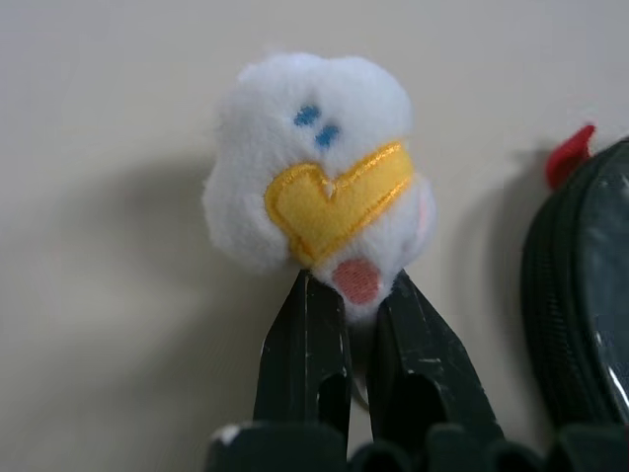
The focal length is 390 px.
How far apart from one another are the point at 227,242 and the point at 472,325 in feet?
0.250

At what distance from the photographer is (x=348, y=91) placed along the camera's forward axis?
0.075 m

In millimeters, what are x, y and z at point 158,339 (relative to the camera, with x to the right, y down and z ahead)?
(-38, 25, 93)

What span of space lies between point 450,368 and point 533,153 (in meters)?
0.119

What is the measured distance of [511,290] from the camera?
122mm

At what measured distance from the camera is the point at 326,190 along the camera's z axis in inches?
2.88

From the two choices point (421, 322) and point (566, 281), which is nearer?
point (421, 322)

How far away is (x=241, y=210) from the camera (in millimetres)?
77

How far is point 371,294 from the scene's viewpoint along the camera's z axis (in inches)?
2.87

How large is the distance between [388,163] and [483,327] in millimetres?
66

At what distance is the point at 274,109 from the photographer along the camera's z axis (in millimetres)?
74

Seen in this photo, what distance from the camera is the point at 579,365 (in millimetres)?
98

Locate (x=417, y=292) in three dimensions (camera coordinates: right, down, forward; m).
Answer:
(0.020, 0.011, 0.076)

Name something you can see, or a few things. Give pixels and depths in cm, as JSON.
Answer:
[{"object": "small white plush charm", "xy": [320, 173], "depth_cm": 7.4}]

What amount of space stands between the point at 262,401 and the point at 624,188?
12.8 cm

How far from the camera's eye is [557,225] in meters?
0.120

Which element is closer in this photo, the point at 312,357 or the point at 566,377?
the point at 312,357
